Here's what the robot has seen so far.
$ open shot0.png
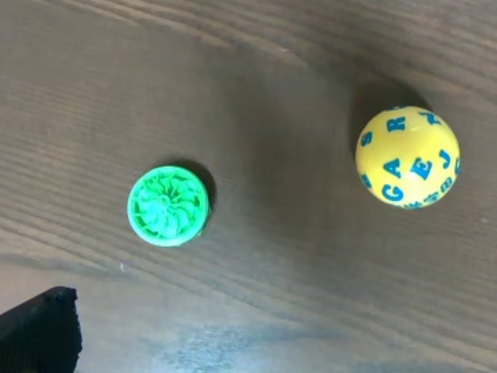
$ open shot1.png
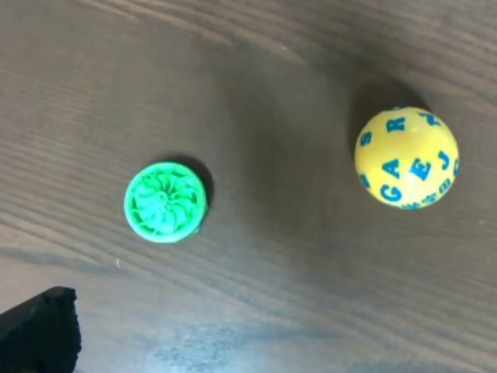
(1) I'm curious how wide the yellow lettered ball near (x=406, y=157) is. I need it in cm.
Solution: 6.3
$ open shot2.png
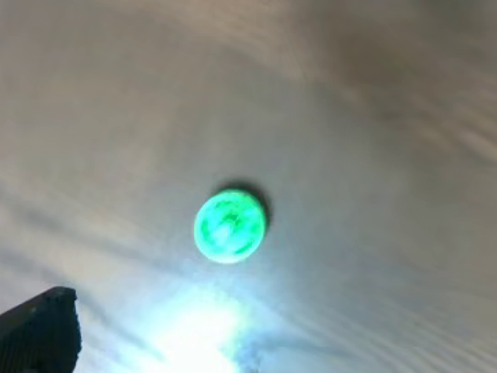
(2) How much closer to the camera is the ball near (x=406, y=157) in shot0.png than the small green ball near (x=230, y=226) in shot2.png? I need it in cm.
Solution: 7.7
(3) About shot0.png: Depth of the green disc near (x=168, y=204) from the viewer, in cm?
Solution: 28.8
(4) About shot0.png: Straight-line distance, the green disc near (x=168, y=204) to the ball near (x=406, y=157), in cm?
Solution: 15.2
